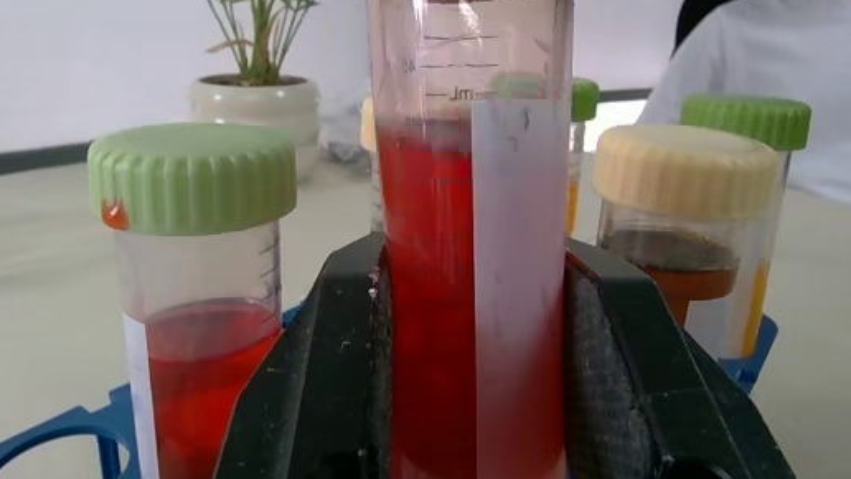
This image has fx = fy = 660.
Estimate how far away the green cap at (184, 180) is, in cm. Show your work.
Real size: about 3.4 cm
Endpoints: (89, 180), (294, 180)
Size in the image = 294 - 89 = 205 px
Distance from the camera = focal length * real size / size in the image = 660 * 3.4 / 205 = 10.9 cm
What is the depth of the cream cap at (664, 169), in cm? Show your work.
Real size: about 3.9 cm
Endpoints: (596, 161), (776, 183)
Size in the image = sqrt((776 - 596)^2 + (183 - 161)^2) = 181 px
Distance from the camera = focal length * real size / size in the image = 660 * 3.9 / 181 = 14.2 cm
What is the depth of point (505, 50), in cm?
7.3
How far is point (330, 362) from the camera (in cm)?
6.3
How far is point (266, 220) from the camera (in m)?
0.116
